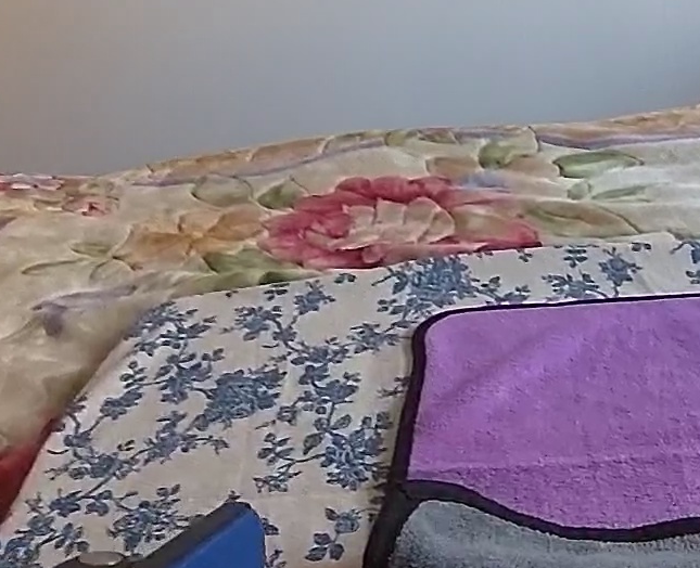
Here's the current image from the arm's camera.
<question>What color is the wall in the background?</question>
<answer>Pale bluish grey</answer>
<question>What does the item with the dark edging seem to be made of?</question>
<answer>It seems to be made of soft, fluffy fabric, like microfiber or terry cloth.</answer>
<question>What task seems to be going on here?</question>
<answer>Handling or folding cloths</answer>
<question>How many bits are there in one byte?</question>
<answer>Eight</answer>
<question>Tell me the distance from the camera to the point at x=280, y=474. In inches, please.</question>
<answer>14.3 in</answer>
